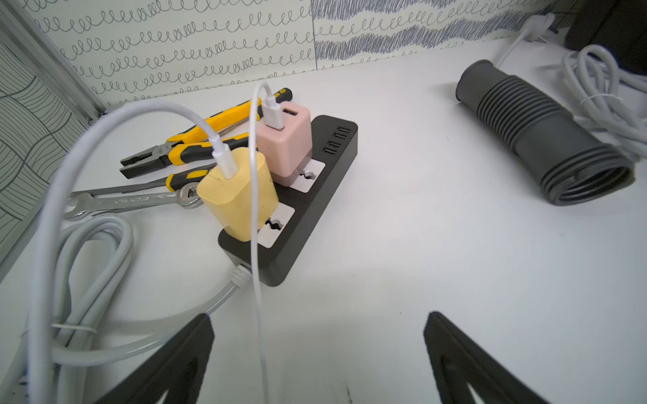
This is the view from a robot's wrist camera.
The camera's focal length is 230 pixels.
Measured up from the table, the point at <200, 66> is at 1.6 cm.
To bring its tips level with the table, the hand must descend 6.1 cm.
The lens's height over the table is 16.6 cm.
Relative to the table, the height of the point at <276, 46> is 2.7 cm.
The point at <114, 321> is 0.0 cm above the table.
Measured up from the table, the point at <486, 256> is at 0.0 cm.
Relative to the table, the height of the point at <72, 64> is 4.8 cm.
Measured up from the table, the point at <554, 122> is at 4.0 cm.
